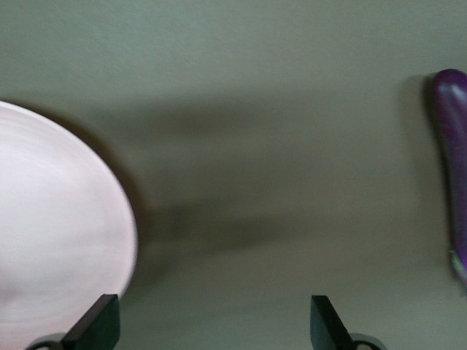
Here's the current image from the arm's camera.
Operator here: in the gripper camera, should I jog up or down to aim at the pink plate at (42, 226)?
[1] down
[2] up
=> 2
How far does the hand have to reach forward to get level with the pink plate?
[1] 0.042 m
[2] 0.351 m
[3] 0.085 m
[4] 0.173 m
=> 3
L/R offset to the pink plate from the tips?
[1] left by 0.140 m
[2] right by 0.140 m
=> 1
